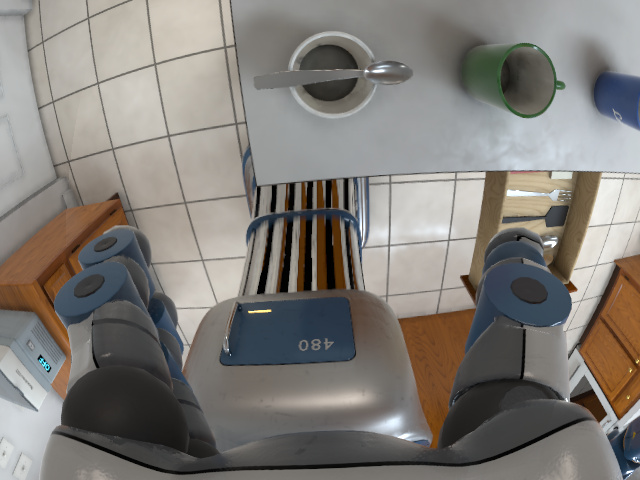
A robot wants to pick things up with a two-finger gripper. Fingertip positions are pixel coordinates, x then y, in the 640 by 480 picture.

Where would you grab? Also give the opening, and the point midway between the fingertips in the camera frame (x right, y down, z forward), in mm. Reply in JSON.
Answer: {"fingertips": [[510, 116], [515, 38]], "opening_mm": 90, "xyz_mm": [209, -175, 276]}

